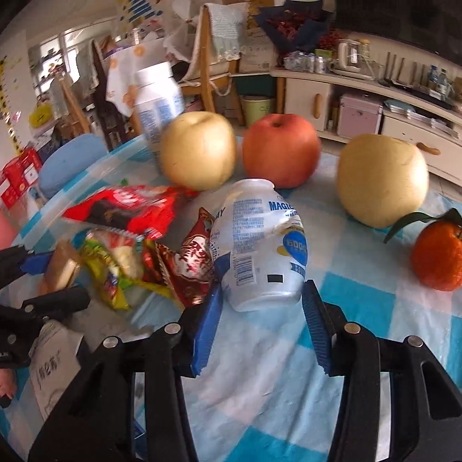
What's the white plastic bottle near (258, 246)'s width? (in cm)
5.8cm
Which would the camera see as farther away: the pink bin near (359, 111) or the white plastic bottle near (258, 246)?
the pink bin
